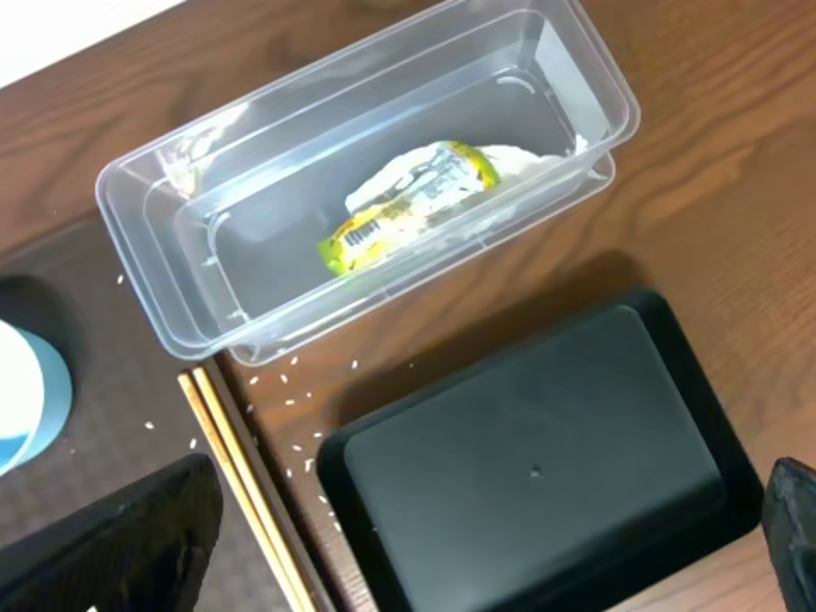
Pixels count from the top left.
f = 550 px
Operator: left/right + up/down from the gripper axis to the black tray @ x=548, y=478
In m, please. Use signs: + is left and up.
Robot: [-0.045, -0.215]
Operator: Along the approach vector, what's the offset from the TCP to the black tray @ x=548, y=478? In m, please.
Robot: 0.245
